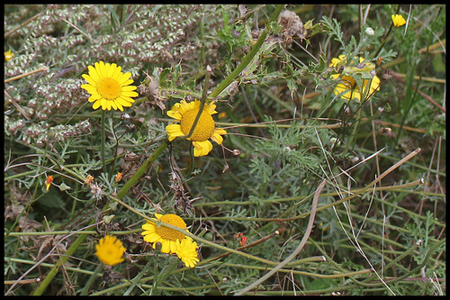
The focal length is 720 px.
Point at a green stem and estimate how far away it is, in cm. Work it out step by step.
Position in the image: (84, 237)
Edge pixels: (35, 295), (166, 141)
Apparent size = sqrt((166 - 35)^2 + (295 - 141)^2) = 202 px
Real size: about 10.6 cm
Distance = focal length * real size / apparent size = 720 * 10.6 / 202 = 37.8 cm
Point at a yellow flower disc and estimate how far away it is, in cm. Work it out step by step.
Position in the image: (200, 127)
Edge pixels: (181, 118), (213, 132)
Apparent size = sqrt((213 - 181)^2 + (132 - 118)^2) = 35 px
Real size: about 1.8 cm
Distance = focal length * real size / apparent size = 720 * 1.8 / 35 = 37.0 cm
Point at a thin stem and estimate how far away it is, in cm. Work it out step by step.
Position in the image: (296, 250)
Edge pixels: (241, 295), (326, 182)
Apparent size = sqrt((326 - 241)^2 + (295 - 182)^2) = 141 px
Real size: about 7.2 cm
Distance = focal length * real size / apparent size = 720 * 7.2 / 141 = 36.8 cm
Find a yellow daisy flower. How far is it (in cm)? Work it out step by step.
Position in the image: (201, 126)
Edge pixels: (173, 106), (219, 144)
Apparent size = sqrt((219 - 173)^2 + (144 - 106)^2) = 60 px
Real size: about 3.0 cm
Distance = focal length * real size / apparent size = 720 * 3.0 / 60 = 36.0 cm
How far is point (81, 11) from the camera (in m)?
0.440
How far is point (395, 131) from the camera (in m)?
0.502
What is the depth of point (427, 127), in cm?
49.5
